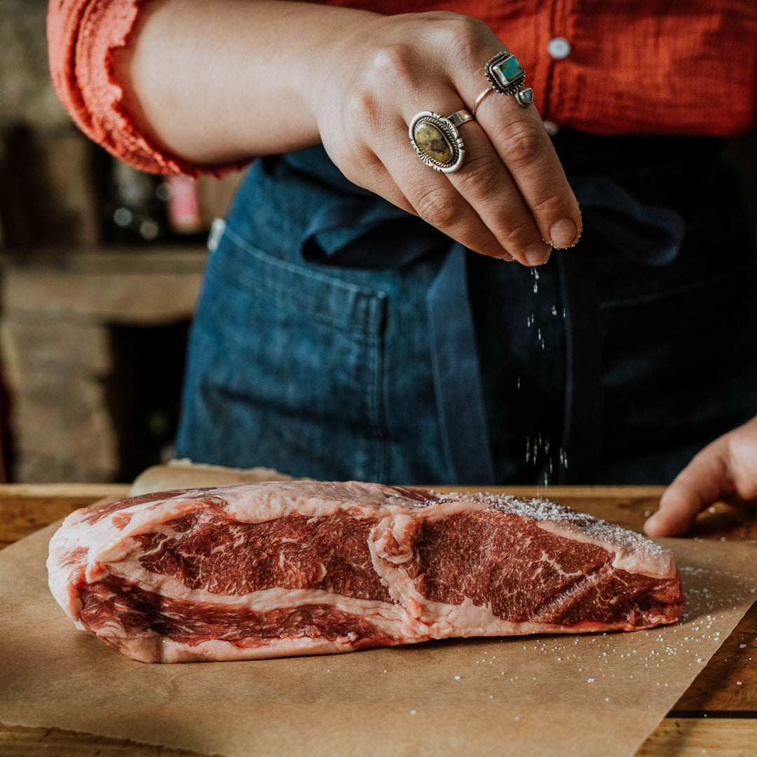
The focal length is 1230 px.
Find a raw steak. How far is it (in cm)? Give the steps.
Pixel: (348, 571)
Endpoints: (48, 567), (674, 571)
Size in the image = √((674 − 48)² + (571 − 567)²) = 626 px
Physical size ≈ 32.2 cm
Distance = focal length × physical size / size in the image = 1230 × 32.2 / 626 = 63.3 cm
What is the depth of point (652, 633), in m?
0.633
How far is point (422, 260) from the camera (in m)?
0.815
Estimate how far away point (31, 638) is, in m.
0.625
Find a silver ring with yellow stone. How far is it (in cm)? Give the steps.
Pixel: (439, 139)
Endpoints: (427, 111), (453, 172)
Size in the image = √((453 − 427)² + (172 − 111)²) = 66 px
Physical size ≈ 3.0 cm
Distance = focal length × physical size / size in the image = 1230 × 3.0 / 66 = 55.9 cm
